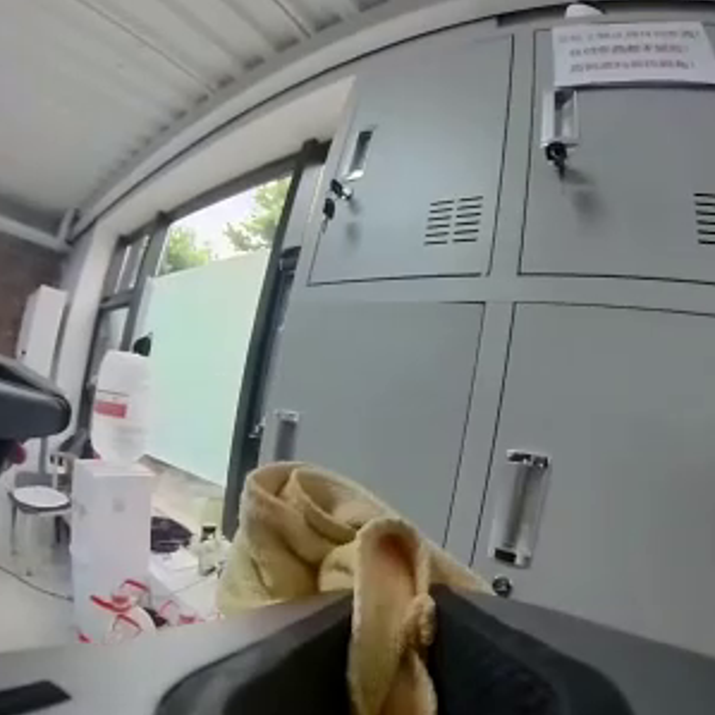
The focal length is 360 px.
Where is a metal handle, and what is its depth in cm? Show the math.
Position in the image: (512, 534)
Opposite edges: (509, 562), (529, 453)
Apparent size = √((529 - 509)² + (562 - 453)²) = 111 px
Actual size ≈ 10.5 cm
Depth = focal length × actual size / apparent size = 360 × 10.5 / 111 = 34.1 cm
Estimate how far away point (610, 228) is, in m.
0.310
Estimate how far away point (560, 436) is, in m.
0.313
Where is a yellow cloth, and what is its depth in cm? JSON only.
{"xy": [312, 534], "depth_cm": 11.4}
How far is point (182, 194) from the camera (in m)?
2.205
